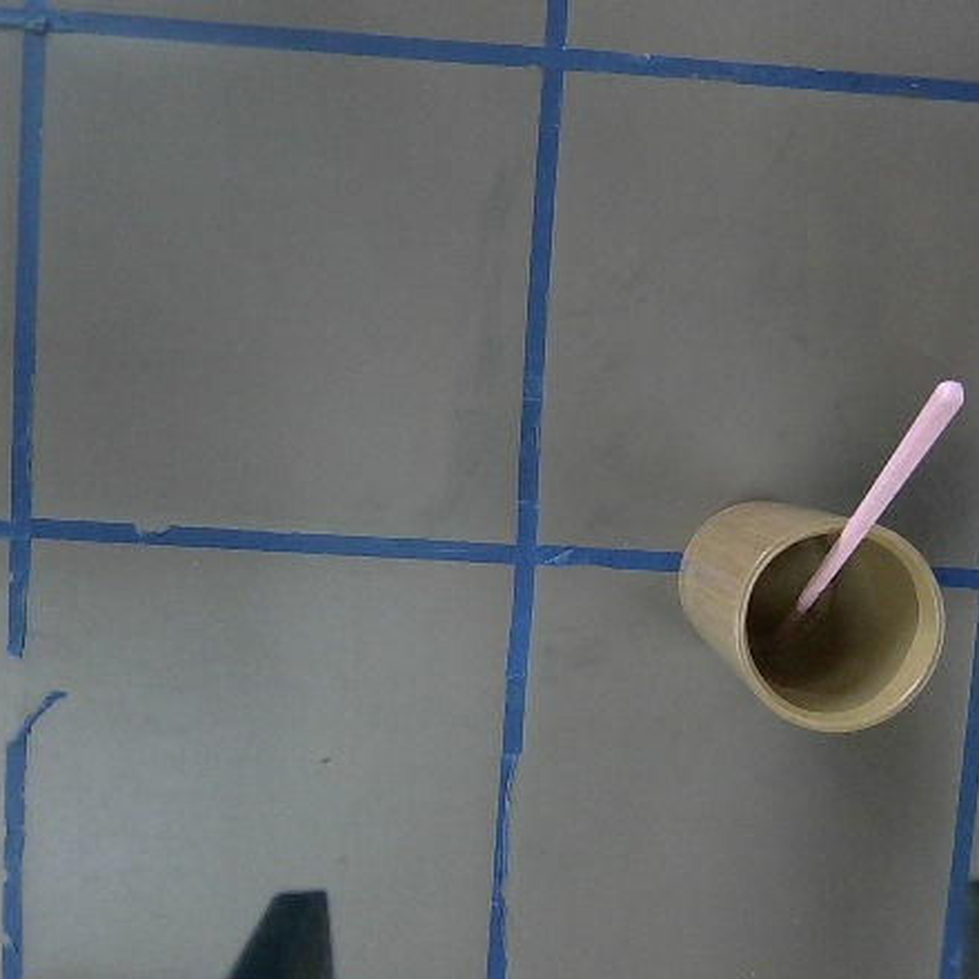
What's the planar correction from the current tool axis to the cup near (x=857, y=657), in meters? 0.116 meters right / 0.029 meters down
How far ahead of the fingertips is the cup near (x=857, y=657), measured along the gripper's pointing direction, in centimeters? 29.3 centimeters
